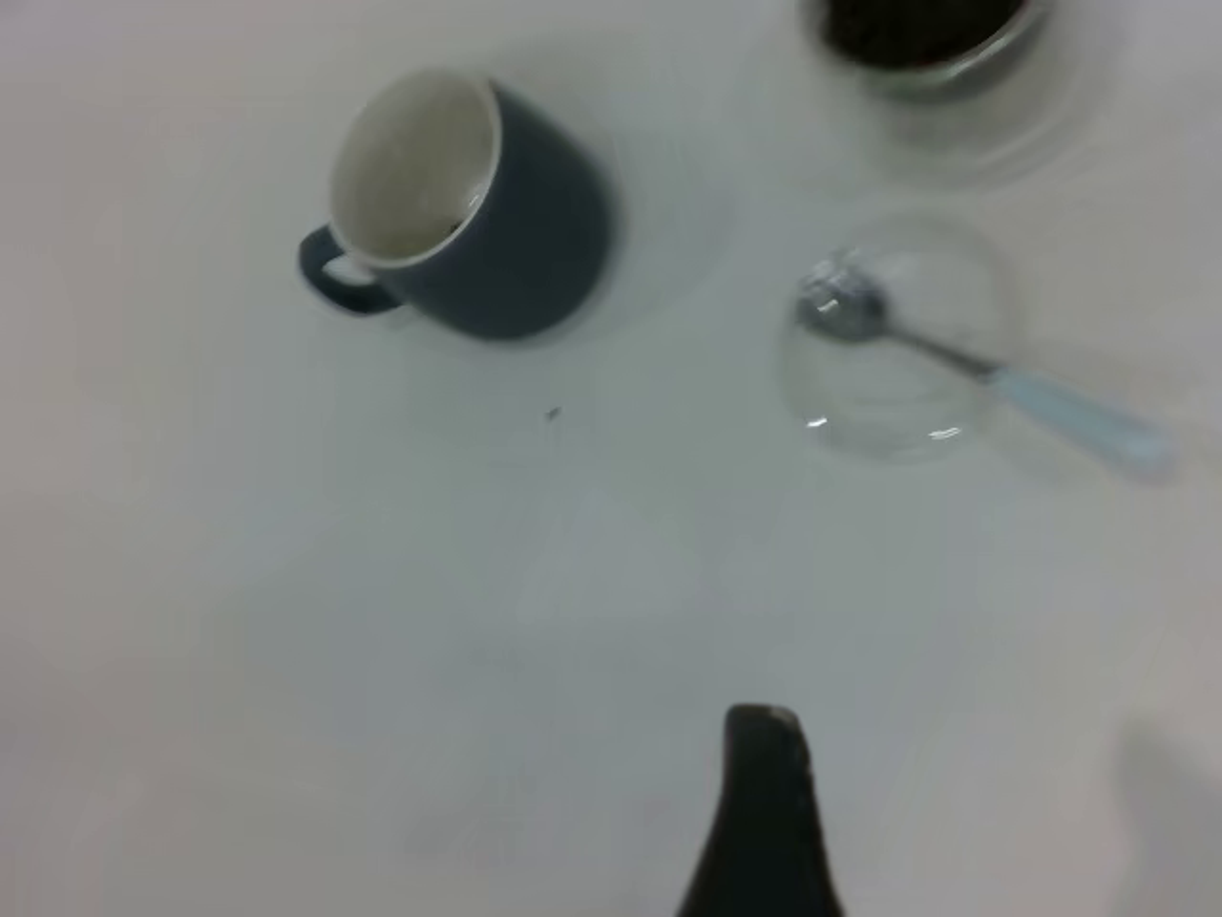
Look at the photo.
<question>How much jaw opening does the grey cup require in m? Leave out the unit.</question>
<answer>0.114</answer>
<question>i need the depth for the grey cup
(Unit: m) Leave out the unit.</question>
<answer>0.406</answer>
